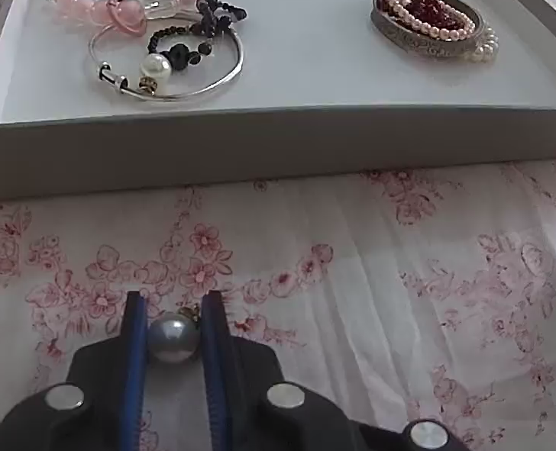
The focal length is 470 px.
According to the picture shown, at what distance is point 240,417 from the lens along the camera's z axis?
0.078 metres

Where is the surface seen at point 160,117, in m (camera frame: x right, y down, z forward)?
(-0.032, -0.030, 0.123)

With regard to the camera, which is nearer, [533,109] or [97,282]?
[97,282]

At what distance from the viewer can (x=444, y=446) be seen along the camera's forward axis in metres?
0.071

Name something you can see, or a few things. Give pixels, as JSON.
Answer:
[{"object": "tiny gold cap", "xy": [191, 313]}]

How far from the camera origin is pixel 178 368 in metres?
0.118

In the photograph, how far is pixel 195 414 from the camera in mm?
112

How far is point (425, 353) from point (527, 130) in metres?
0.104

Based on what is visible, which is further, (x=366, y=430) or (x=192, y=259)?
(x=192, y=259)

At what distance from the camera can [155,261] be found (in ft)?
0.445

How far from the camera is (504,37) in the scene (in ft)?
0.888

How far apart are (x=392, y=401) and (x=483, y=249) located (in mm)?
70

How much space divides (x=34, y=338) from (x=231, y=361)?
6.1 centimetres

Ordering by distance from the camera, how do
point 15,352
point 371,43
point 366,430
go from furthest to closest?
point 371,43
point 15,352
point 366,430

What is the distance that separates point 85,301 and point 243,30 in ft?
0.499

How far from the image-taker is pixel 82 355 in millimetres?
88

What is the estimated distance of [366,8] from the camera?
25.0 cm

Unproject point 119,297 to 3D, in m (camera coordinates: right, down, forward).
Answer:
(-0.044, 0.021, 0.127)
